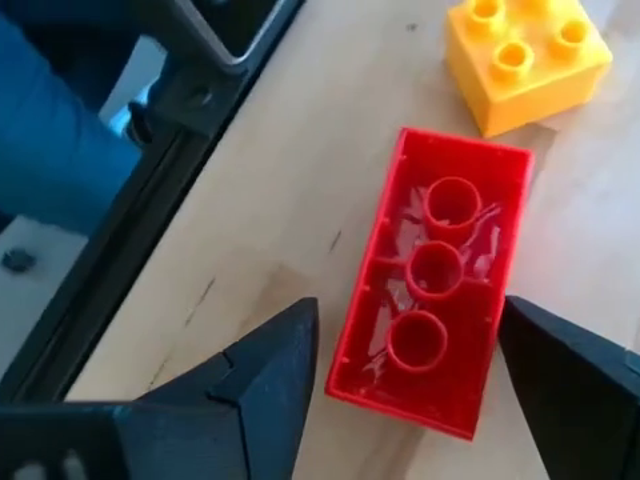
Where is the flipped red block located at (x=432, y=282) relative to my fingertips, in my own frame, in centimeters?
0.3 cm to the right, 1.0 cm up, 0.2 cm back.
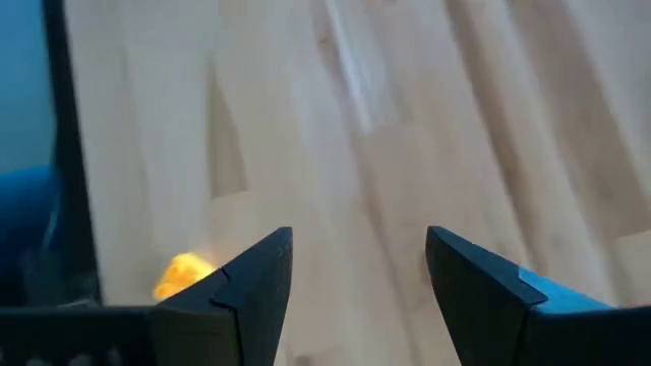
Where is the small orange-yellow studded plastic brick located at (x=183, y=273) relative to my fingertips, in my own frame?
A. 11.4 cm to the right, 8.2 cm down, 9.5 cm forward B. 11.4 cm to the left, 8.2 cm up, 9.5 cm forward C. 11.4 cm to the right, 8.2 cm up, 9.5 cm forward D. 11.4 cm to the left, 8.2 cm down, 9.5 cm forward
D
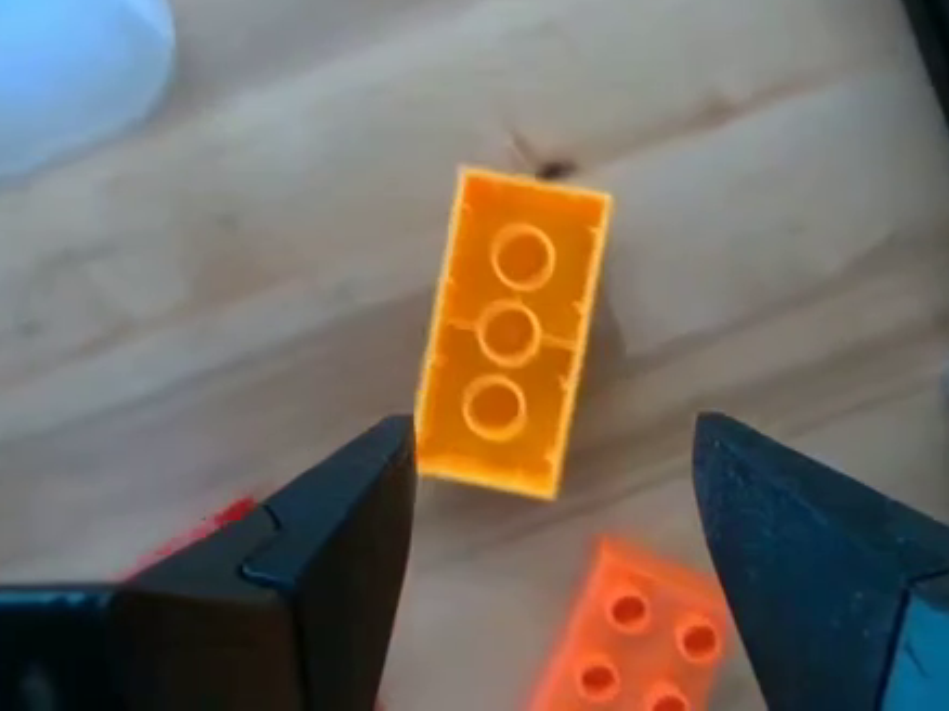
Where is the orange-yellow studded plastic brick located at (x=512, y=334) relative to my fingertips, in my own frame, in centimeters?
0.8 cm to the left, 0.1 cm up, 4.3 cm forward.
